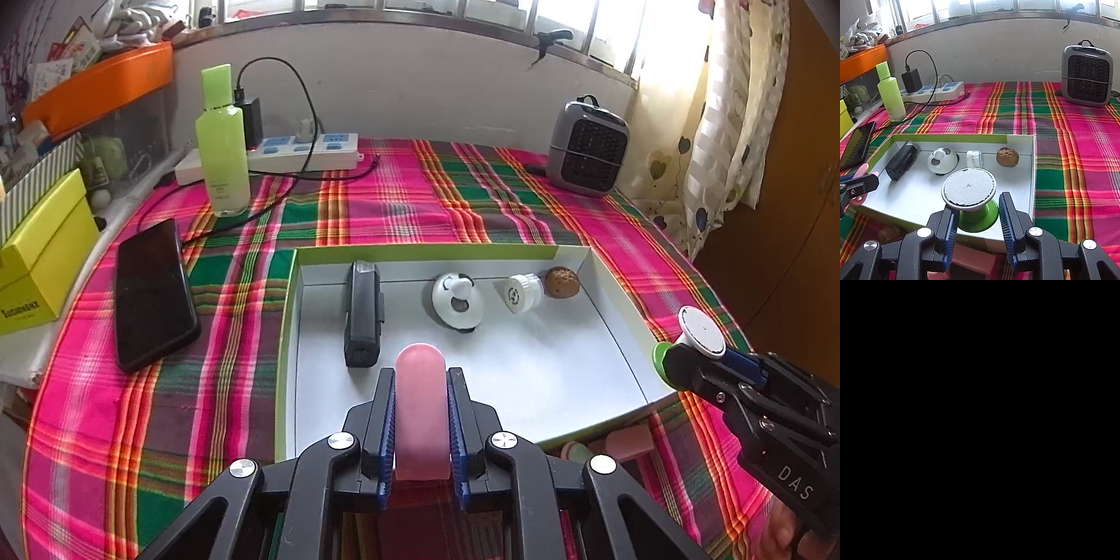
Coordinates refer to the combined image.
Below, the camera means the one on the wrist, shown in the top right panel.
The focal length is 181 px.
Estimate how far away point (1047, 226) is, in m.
0.17
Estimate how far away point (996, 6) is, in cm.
45.6
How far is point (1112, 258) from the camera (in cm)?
11.9
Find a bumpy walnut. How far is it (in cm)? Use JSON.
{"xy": [1007, 156], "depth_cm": 22.7}
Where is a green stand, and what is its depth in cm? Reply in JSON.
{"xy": [979, 217], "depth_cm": 10.9}
